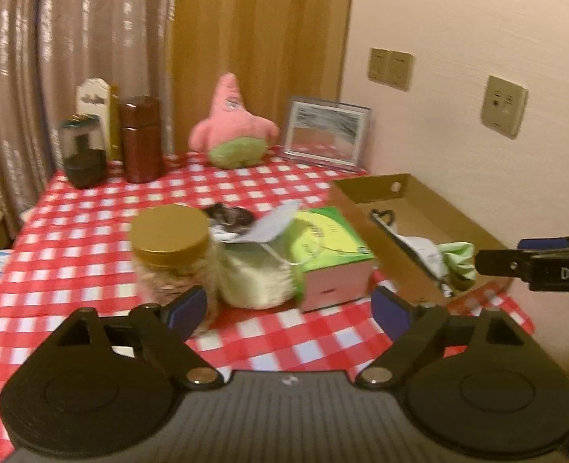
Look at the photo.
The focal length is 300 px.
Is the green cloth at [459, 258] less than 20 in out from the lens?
Yes
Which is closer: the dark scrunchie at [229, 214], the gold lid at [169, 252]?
The gold lid
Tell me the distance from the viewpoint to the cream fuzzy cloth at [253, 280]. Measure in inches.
15.2 in
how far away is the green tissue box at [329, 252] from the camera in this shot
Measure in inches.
14.4 in
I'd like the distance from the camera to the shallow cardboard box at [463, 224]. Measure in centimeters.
48.9 cm
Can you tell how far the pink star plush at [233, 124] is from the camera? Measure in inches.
26.0 in
